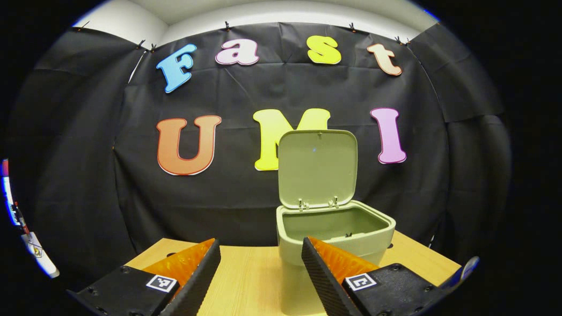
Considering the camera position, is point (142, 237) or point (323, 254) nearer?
point (323, 254)

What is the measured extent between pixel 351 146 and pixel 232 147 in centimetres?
44.0

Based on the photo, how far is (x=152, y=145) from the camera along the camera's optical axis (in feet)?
1.89

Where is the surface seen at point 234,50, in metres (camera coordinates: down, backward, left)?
(-0.624, -0.684, 0.213)

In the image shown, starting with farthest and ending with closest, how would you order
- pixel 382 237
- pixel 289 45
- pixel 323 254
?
1. pixel 289 45
2. pixel 382 237
3. pixel 323 254

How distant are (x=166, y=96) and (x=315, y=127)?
688 millimetres

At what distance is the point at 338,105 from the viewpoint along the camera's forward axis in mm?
716

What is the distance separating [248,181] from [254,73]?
54.1cm

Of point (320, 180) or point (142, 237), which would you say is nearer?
point (320, 180)

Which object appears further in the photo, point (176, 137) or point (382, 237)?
point (176, 137)

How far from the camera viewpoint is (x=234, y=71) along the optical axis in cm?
67.9

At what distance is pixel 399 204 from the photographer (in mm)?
678

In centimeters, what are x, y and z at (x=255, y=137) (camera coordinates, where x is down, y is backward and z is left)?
(-9.3, -65.6, 9.8)

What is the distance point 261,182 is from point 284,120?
29.1 cm

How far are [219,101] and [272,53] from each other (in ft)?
1.30

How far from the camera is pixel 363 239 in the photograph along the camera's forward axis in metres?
0.18

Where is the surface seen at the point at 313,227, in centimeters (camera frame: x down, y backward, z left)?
(17.3, -34.7, -7.6)

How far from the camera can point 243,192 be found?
0.61 meters

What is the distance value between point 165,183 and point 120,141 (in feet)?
1.17

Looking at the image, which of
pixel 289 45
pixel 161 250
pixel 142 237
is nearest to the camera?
pixel 161 250

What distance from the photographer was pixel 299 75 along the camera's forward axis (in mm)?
716

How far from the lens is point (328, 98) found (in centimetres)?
71.8

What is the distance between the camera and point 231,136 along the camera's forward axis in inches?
25.26
